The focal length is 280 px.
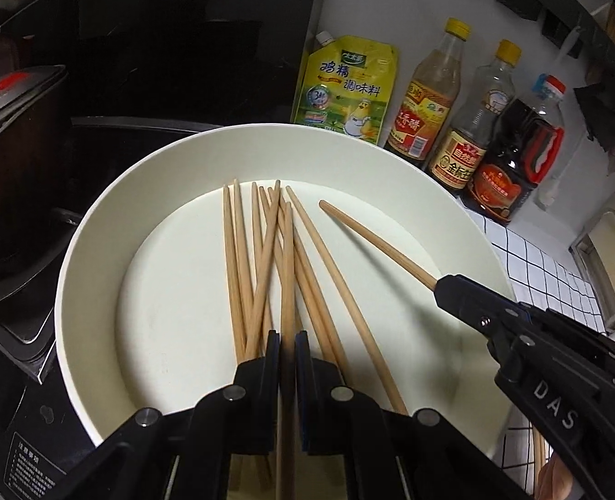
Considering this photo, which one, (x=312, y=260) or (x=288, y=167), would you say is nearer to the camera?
(x=312, y=260)

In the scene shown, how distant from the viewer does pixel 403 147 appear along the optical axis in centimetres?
35.3

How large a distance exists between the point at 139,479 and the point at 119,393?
10.1 centimetres

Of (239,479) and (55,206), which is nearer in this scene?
(239,479)

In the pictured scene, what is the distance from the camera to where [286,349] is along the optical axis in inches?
5.13

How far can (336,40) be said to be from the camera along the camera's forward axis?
0.313m

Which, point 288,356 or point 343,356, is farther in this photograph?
point 343,356

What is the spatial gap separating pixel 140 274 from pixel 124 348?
0.056 metres

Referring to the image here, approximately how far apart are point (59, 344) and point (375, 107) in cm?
42.8

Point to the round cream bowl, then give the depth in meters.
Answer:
(105,218), 0.143 meters

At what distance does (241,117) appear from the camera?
1.151 feet

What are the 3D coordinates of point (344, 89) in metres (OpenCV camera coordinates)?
(0.056, -0.229, 0.352)

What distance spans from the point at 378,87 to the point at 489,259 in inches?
11.26

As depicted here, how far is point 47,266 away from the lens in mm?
135

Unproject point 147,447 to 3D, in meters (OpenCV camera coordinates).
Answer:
(-0.039, 0.049, 0.048)

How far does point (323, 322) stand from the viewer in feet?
0.579

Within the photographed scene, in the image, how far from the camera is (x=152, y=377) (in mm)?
133

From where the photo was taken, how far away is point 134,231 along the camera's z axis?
178 mm
